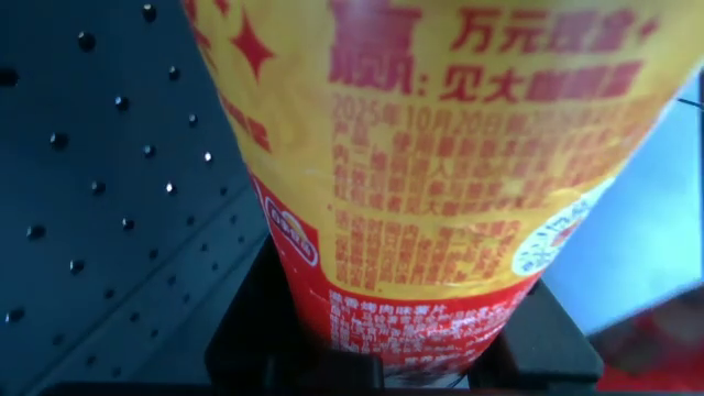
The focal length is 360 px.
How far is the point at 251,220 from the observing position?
0.24m

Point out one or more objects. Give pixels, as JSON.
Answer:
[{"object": "can", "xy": [441, 188]}]

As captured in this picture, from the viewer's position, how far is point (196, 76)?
0.518ft

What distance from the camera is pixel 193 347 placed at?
223 millimetres

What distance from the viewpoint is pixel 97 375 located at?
0.18 metres
